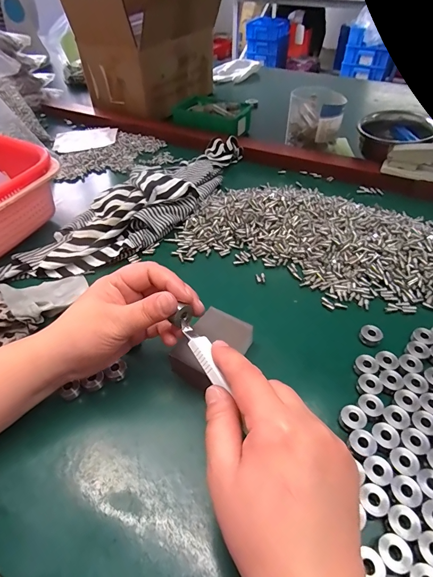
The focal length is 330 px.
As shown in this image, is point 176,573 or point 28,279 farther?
point 28,279

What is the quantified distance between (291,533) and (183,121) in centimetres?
72.1

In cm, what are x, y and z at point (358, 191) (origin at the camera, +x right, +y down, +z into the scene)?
(22.5, -15.5, 53.0)

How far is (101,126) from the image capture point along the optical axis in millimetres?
726

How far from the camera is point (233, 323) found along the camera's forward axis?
316mm

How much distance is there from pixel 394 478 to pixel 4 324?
361mm

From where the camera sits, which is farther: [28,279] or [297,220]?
[297,220]

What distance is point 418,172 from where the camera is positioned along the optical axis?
51.1cm

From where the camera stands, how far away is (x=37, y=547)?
0.704 ft

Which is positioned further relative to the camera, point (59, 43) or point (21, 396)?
point (59, 43)

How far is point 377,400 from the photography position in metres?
0.28

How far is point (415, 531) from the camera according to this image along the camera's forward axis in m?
0.21

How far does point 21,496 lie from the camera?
23.7cm

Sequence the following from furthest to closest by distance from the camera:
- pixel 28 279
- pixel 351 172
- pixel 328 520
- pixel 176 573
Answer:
pixel 351 172 → pixel 28 279 → pixel 176 573 → pixel 328 520

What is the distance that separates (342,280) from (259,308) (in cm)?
10.6

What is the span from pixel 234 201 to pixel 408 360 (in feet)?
0.97

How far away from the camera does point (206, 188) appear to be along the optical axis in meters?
0.53

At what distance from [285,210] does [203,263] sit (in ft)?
0.47

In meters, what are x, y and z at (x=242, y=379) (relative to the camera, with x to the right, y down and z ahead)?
(0.016, 0.054, 0.198)

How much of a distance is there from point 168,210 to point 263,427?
0.35m

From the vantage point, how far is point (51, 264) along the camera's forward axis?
392mm

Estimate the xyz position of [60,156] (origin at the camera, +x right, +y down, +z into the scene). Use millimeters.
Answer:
(-294, -249, 628)

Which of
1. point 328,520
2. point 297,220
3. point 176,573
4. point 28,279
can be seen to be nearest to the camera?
point 328,520
